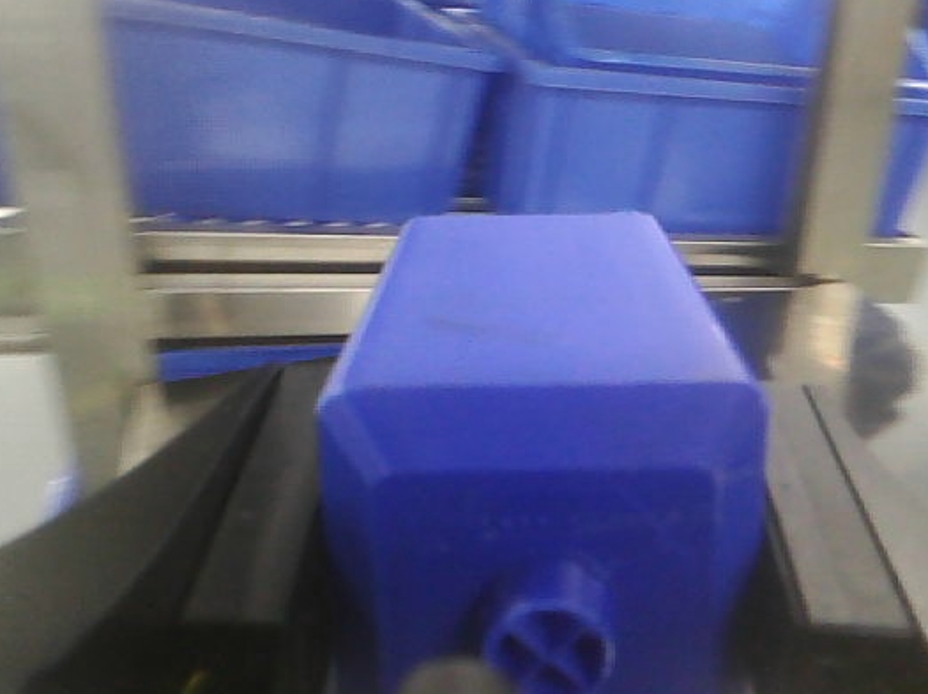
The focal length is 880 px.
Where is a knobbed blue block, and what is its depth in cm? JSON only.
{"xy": [541, 465], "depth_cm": 7.9}
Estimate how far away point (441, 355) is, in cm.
8.7
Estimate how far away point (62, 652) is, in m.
0.060
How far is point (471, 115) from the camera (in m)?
0.782
